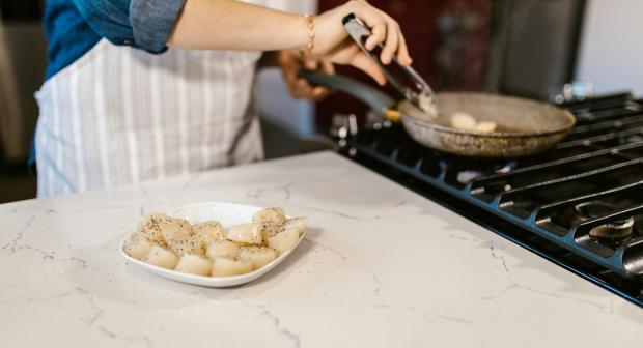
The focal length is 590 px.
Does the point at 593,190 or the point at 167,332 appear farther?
the point at 593,190

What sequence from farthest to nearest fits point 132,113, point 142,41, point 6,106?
point 6,106 → point 132,113 → point 142,41

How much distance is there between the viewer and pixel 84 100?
3.75 feet

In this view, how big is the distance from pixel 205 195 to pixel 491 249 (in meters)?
0.45

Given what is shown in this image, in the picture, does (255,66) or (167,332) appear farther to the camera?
(255,66)

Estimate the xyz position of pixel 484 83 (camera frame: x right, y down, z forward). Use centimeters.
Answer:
(79, -44, 286)

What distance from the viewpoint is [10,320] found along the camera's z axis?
2.01 ft

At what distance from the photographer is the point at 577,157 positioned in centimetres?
99

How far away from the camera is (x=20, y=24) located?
238cm

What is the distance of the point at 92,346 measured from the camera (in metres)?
0.57

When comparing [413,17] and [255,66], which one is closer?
[255,66]

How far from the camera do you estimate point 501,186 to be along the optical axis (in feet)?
3.03

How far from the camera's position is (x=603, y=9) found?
206 centimetres

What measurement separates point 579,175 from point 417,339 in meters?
0.45

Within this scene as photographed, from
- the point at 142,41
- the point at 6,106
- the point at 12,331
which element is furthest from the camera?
the point at 6,106

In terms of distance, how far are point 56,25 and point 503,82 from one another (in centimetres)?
208

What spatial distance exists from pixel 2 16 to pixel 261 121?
115 cm

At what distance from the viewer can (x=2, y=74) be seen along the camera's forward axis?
7.93 feet

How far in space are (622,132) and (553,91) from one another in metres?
1.24

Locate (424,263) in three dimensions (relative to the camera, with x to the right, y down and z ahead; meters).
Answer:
(0.13, 0.11, 0.75)

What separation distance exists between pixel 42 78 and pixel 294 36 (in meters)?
1.94

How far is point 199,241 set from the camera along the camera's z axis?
0.71 meters

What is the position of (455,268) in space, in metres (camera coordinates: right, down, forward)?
(0.17, 0.12, 0.74)
